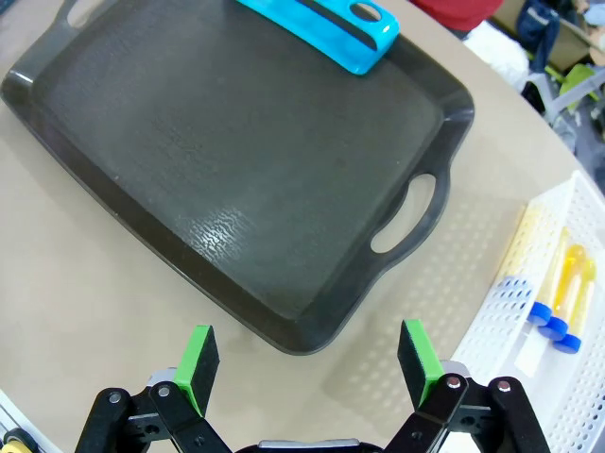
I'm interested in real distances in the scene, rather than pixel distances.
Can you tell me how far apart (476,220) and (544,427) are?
0.851 ft

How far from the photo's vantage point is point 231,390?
0.243 metres

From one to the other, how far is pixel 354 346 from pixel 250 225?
0.127 m

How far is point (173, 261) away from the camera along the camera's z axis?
0.721 feet

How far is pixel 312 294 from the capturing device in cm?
26.0

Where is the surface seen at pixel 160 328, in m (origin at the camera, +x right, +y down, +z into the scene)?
(-0.110, 0.074, 0.242)

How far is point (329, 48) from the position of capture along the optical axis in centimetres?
28.0

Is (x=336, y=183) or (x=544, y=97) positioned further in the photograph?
(x=544, y=97)

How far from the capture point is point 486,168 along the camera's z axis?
0.307m

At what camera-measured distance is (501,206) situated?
0.304m

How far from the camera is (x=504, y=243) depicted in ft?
0.979

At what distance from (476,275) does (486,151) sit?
127 mm

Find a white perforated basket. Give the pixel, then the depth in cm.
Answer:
[500, 310], 25.1 cm

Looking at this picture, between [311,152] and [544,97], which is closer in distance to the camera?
[311,152]

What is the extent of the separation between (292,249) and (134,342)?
14.5 cm

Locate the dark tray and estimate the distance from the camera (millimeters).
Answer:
(235, 159), 264 millimeters

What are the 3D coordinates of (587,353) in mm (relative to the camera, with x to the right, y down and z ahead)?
(348, 148, 297)

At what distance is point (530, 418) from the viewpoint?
0.070 metres
